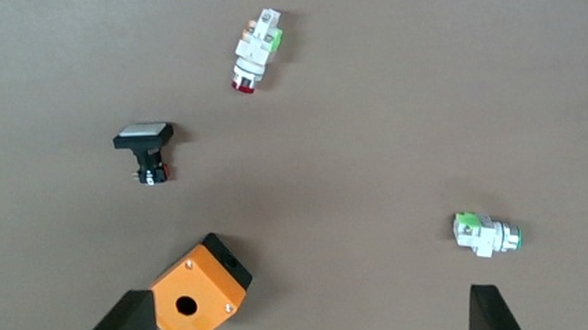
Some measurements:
The longest side of the white-green part without red cap is approximately 69 mm.
The white-green part without red cap is approximately 37 mm in width.
Measured in 3D, the distance from the black-bodied button at (148, 148) to the orange box at (200, 292) is 150 mm.
